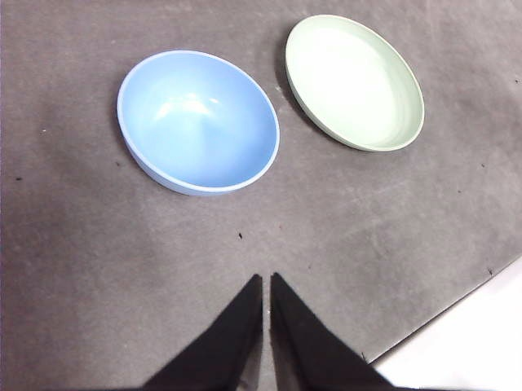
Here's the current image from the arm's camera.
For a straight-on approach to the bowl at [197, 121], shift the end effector 2.7 inches left and 0.5 inches up.
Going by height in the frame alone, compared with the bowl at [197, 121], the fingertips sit lower.
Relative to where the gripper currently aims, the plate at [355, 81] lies 4.5 inches right and 1.6 inches up.
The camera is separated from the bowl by 14.1 inches.
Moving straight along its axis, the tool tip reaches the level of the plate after 16.0 inches.
